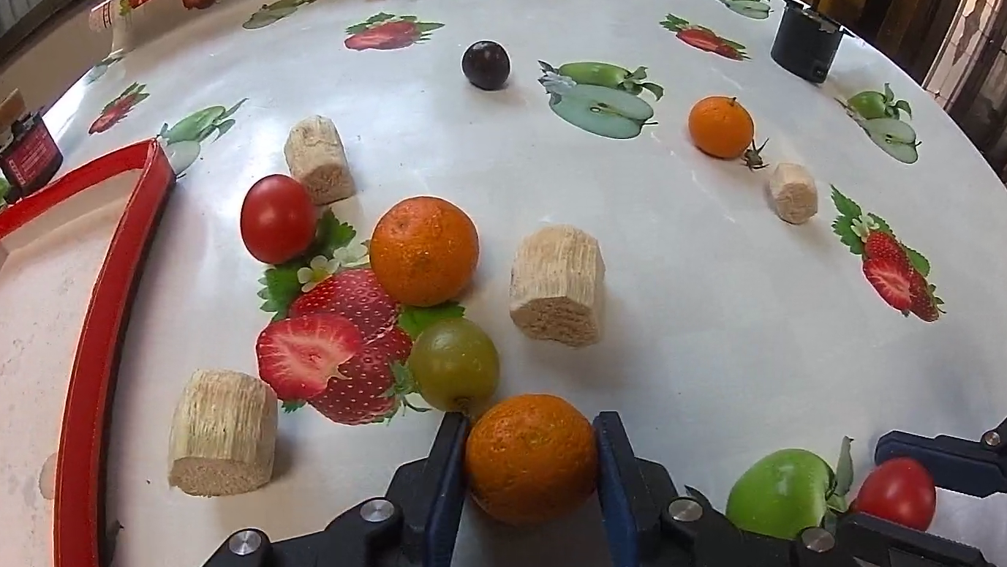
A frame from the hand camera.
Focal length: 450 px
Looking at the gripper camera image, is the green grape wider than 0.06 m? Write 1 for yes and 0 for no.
0
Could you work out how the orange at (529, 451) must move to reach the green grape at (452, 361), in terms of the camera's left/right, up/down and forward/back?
Left 0.021 m / up 0.018 m / forward 0.022 m.
